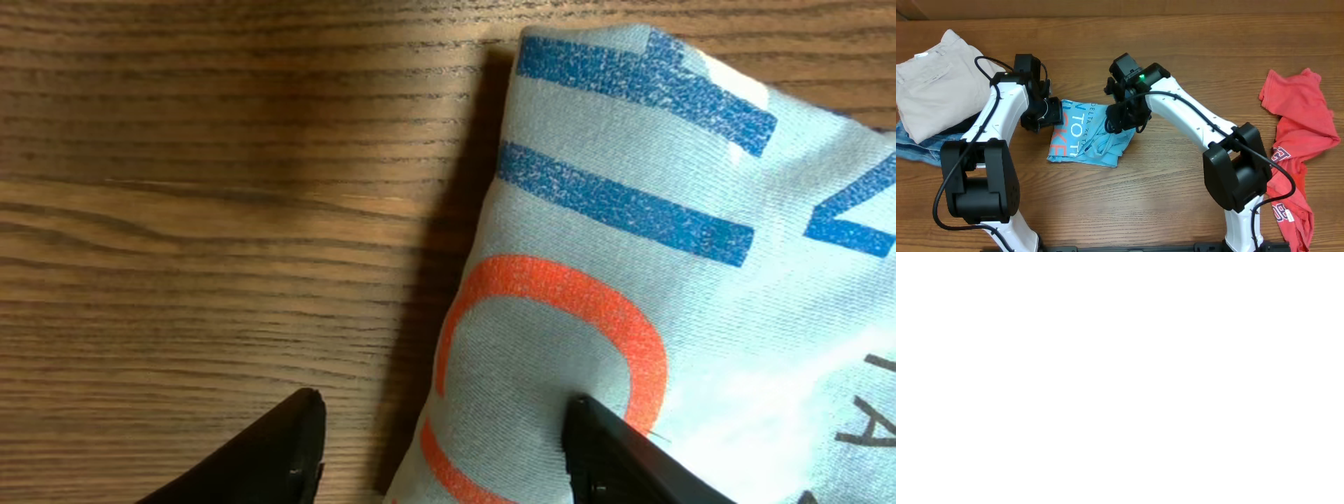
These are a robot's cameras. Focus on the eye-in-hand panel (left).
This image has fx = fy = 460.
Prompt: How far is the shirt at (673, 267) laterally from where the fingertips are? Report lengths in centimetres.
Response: Roughly 4.9 cm right for the shirt at (673, 267).

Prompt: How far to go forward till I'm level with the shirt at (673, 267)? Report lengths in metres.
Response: Around 0.017 m forward.

